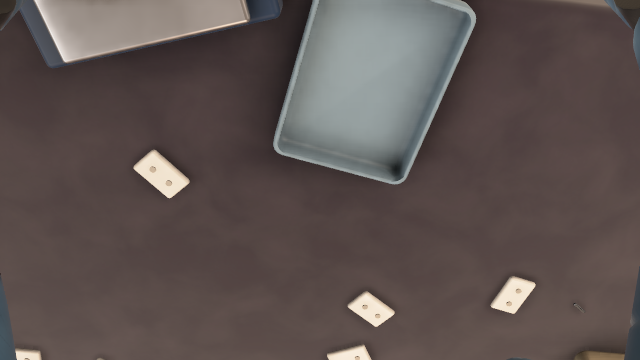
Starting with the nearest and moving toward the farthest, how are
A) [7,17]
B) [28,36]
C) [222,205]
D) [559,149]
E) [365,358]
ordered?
[7,17] < [28,36] < [559,149] < [222,205] < [365,358]

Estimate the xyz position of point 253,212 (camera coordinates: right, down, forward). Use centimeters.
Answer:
(-4.8, 2.3, 40.0)

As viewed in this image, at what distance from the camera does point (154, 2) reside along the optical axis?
0.951ft

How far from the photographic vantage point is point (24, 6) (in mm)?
300

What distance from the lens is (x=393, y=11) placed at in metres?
0.321

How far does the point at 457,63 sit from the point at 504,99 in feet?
0.166

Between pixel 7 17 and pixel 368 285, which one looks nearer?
pixel 7 17

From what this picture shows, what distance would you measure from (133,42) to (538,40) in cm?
23.4

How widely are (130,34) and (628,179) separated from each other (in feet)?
1.096

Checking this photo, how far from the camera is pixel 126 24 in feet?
0.972

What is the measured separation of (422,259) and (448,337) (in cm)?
8.9

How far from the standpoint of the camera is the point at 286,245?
415 mm

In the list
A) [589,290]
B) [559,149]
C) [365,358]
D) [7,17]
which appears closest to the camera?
[7,17]

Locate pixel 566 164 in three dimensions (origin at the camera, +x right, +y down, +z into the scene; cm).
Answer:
(16.7, -1.0, 37.5)

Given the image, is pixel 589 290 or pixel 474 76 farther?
pixel 589 290

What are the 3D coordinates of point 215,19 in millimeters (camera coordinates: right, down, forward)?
(-55, -85, 294)

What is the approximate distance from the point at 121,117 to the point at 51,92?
4.5 centimetres

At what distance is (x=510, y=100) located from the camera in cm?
35.2

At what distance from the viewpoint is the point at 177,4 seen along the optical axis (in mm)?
290

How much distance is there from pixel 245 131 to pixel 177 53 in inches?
2.56

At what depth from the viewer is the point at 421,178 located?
383mm

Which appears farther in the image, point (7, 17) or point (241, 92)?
point (241, 92)

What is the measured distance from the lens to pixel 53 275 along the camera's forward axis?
17.09 inches
